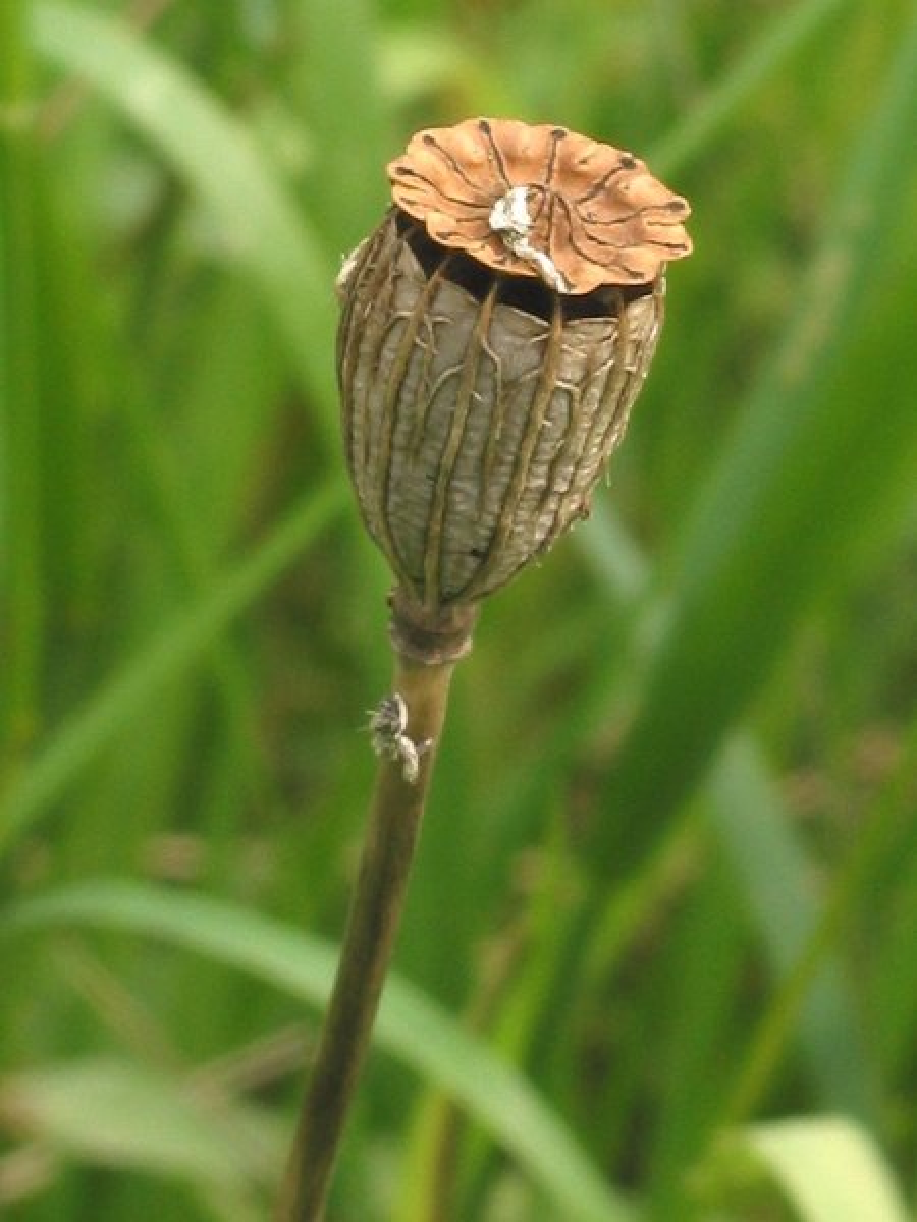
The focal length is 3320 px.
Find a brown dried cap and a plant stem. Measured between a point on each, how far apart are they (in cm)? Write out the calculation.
Brown dried cap: at (541, 202), depth ≈ 14.6 cm
Plant stem: at (367, 941), depth ≈ 15.5 cm
Gap across the image ≈ 3.4 cm
Depth gap = 15.5 - 14.6 = 0.9 cm
Total distance = √(gap across the image² + depth gap²) = √(3.4² + 0.9²) = 3.5 cm
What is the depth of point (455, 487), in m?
0.149
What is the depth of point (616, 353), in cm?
14.6
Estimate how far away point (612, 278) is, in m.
0.143
